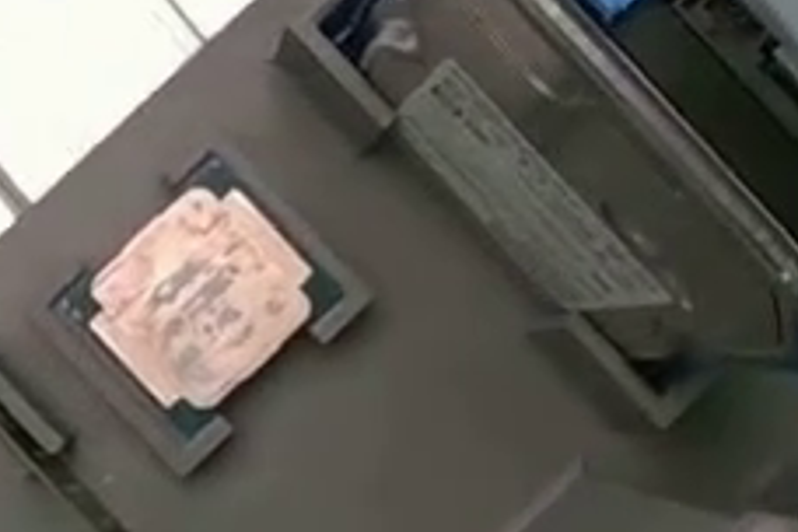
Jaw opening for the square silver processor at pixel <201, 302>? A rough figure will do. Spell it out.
forty-nine millimetres
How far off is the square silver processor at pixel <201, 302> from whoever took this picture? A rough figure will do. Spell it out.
three hundred thirty-three millimetres
